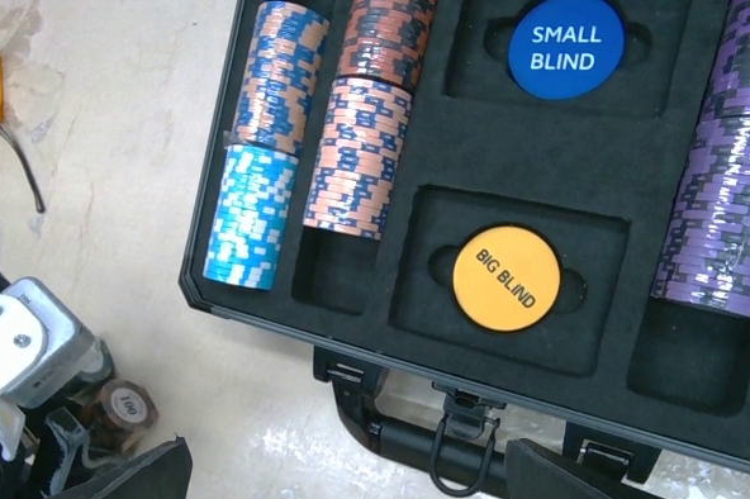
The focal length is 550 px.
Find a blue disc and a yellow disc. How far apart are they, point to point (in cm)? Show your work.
Blue disc: pixel (568, 43), depth ≈ 24.2 cm
Yellow disc: pixel (508, 272), depth ≈ 25.2 cm
Offset across the image ≈ 10.4 cm
Depth offset = 25.2 - 24.2 = 1.0 cm
Total distance = √(offset across the image² + depth offset²) = √(10.4² + 1.0²) = 10.4 cm
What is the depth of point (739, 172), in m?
0.190
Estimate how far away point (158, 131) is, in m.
0.370
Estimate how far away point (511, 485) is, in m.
0.139
